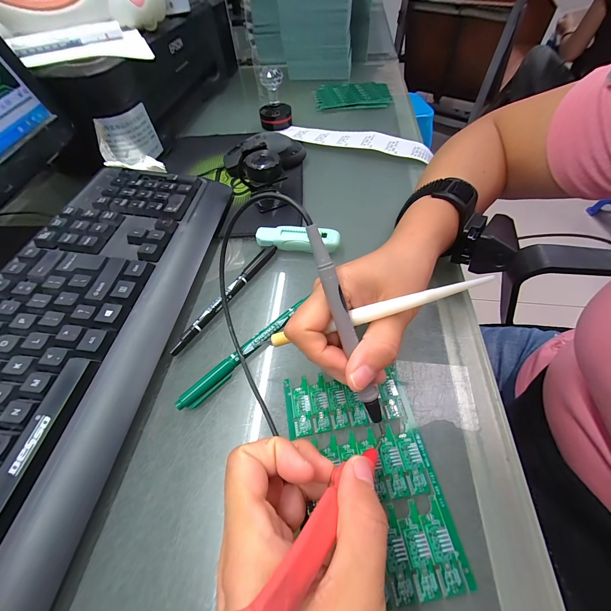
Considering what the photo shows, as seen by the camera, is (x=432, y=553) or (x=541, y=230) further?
(x=541, y=230)

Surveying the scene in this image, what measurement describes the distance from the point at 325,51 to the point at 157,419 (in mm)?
688

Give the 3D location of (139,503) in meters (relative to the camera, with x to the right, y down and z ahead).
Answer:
(-0.104, 0.125, 0.170)

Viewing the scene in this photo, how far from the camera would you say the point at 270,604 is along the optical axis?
8.0 cm

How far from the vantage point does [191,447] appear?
0.613ft

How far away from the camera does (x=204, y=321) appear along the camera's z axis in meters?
0.24

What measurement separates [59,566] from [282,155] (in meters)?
0.43

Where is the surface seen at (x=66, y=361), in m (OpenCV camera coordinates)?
(-0.171, 0.040, 0.193)

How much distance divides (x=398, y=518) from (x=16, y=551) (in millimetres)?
212

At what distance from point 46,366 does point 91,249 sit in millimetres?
118

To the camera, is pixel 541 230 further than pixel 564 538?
Yes

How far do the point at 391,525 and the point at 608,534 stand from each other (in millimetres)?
232

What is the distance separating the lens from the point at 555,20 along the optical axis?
143.6 cm

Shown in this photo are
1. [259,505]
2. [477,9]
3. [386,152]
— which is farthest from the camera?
[477,9]

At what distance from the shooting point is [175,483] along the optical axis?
175 millimetres

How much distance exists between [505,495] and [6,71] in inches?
21.98

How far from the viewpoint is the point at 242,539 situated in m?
0.10

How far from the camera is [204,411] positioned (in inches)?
7.88

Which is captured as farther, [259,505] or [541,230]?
[541,230]

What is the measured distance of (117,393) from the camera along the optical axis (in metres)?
0.20

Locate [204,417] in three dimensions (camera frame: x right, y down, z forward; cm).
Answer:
(-7.4, 8.2, 19.8)

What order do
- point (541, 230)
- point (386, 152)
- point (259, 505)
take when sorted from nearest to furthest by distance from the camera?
1. point (259, 505)
2. point (386, 152)
3. point (541, 230)

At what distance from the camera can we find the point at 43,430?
0.17 meters
